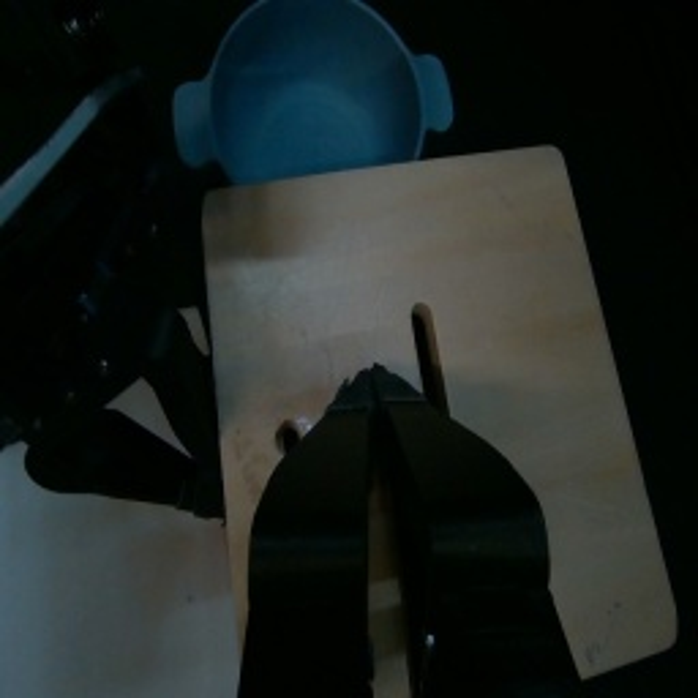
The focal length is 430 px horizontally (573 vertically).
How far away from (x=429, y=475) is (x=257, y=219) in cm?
9.7

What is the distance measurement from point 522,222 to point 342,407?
3.87 inches

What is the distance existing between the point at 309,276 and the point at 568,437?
0.334 ft

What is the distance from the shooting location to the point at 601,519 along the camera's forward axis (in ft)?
0.488

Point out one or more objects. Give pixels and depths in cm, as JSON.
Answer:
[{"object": "pale wooden box", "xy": [503, 314], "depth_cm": 15.6}]

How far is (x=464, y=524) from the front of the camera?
0.072m

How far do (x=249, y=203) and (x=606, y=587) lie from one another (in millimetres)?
159

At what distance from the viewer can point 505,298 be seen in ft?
0.516

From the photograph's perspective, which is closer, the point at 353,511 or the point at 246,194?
the point at 353,511

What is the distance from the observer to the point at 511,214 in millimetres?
163

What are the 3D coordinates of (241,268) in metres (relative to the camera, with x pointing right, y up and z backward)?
(-0.036, 0.021, -0.146)

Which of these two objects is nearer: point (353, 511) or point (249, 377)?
point (353, 511)

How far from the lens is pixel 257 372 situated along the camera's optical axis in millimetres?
141

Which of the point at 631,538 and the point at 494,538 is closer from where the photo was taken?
the point at 494,538

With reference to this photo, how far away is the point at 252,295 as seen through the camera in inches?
5.71

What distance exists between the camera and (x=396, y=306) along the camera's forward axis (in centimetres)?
15.1

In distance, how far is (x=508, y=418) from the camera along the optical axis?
150 mm

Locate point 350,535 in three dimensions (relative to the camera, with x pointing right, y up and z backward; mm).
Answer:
(1, -24, -72)
